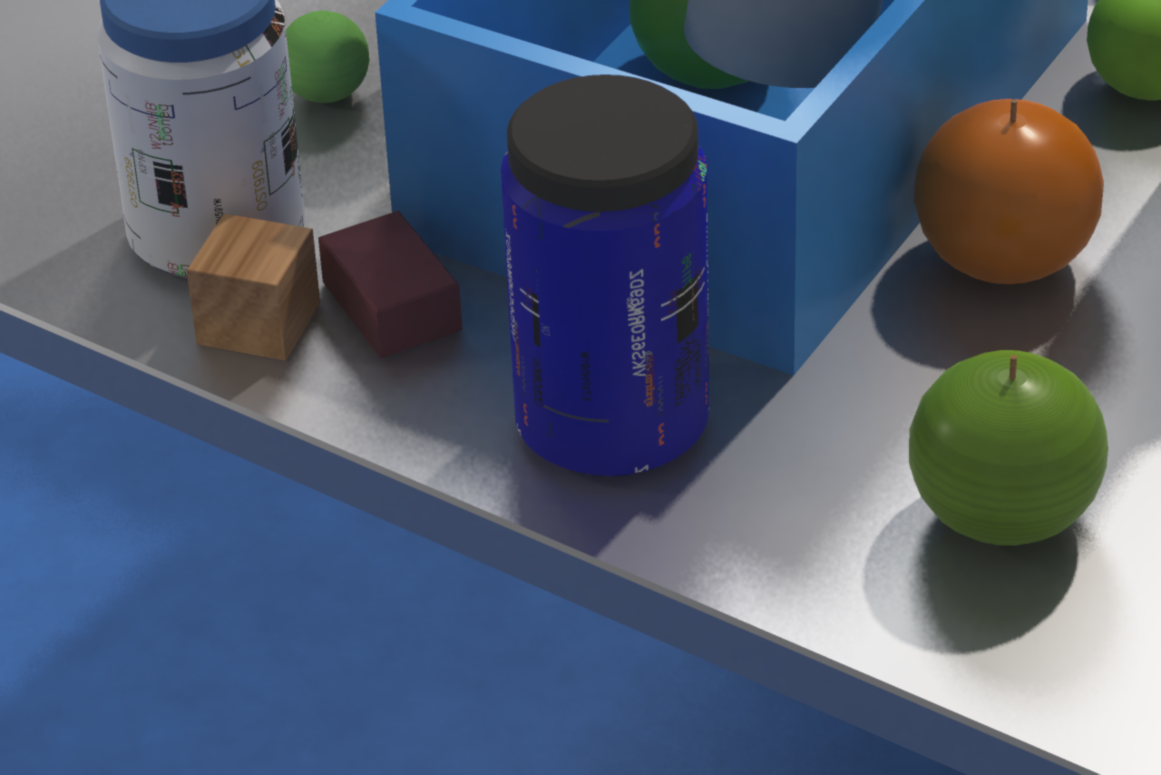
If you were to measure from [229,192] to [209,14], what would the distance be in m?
0.082

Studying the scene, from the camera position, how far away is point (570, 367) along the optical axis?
1.337 m

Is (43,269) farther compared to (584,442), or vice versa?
(43,269)

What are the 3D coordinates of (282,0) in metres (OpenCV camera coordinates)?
(-0.145, -0.189, 1.654)

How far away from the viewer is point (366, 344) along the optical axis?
4.752 feet

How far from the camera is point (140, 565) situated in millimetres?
2541

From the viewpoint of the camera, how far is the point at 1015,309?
1.452m

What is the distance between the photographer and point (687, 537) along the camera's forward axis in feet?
4.425

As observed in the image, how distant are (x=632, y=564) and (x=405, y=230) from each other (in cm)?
21.1

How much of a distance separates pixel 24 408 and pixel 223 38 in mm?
1322

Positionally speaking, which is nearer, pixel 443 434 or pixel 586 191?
pixel 586 191

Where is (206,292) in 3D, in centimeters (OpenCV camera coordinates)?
(-15.8, -4.0, 143.0)

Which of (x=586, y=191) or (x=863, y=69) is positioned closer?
(x=586, y=191)

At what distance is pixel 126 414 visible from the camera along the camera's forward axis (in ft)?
8.783

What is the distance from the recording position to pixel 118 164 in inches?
57.80

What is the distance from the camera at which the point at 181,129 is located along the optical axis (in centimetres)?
142.7

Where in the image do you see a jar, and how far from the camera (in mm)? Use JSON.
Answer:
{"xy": [607, 274], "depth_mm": 1304}

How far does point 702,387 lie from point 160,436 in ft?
4.387
